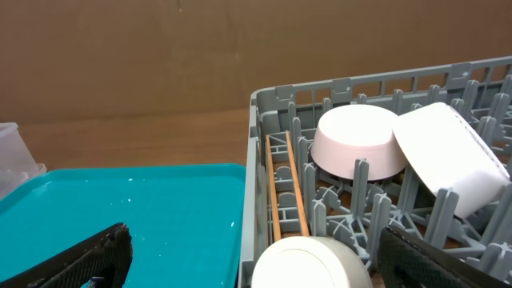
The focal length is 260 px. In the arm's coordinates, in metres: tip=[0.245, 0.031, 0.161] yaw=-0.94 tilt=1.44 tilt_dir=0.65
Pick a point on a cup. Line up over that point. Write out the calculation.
Cup: at (308, 268)
Spot straight below the gripper: below the picture
Gap right in the picture ≈ 0.022 m
Gap up in the picture ≈ 0.021 m
Picture right, in the arm's axes = (cos(yaw), sin(yaw)) = (cos(-0.94), sin(-0.94)) = (0.590, -0.808)
Picture up, in the arm's axes = (-sin(yaw), cos(yaw)) = (0.808, 0.590)
Move = gap right × picture right + gap up × picture up = 0.022 × (0.590, -0.808) + 0.021 × (0.808, 0.590) = (0.030, -0.005) m
Goal = tip + move = (0.245, 0.031) + (0.030, -0.005) = (0.275, 0.026) m
Distance to move = √(0.030² + (-0.005)²) = 0.030 m
Lined up before moving (within 0.02 m)? 0.030 ≥ 0.02, so no
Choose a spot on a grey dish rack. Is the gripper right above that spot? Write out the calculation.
Grey dish rack: at (255, 160)
Spot straight below the gripper: below the picture
Gap right in the picture ≈ -0.009 m
Gap up in the picture ≈ 0.152 m
Picture right, in the arm's axes = (cos(yaw), sin(yaw)) = (cos(-0.94), sin(-0.94)) = (0.590, -0.808)
Picture up, in the arm's axes = (-sin(yaw), cos(yaw)) = (0.808, 0.590)
Move = gap right × picture right + gap up × picture up = -0.009 × (0.590, -0.808) + 0.152 × (0.808, 0.590) = (0.118, 0.097) m
Goal = tip + move = (0.245, 0.031) + (0.118, 0.097) = (0.363, 0.128) m
Distance to move = √(0.118² + 0.097²) = 0.153 m
Lined up (within 0.02 m)? 0.153 ≥ 0.02, so no
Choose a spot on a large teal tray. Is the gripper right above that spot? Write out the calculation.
Large teal tray: at (144, 209)
Spot straight below the gripper: below the picture
Gap right in the picture ≈ -0.182 m
Gap up in the picture ≈ 0.200 m
Picture right, in the arm's axes = (cos(yaw), sin(yaw)) = (cos(-0.94), sin(-0.94)) = (0.590, -0.808)
Picture up, in the arm's axes = (-sin(yaw), cos(yaw)) = (0.808, 0.590)
Move = gap right × picture right + gap up × picture up = -0.182 × (0.590, -0.808) + 0.200 × (0.808, 0.590) = (0.054, 0.265) m
Goal = tip + move = (0.245, 0.031) + (0.054, 0.265) = (0.299, 0.296) m
Distance to move = √(0.054² + 0.265²) = 0.270 m
Lined up (within 0.02 m)? 0.270 ≥ 0.02, so no
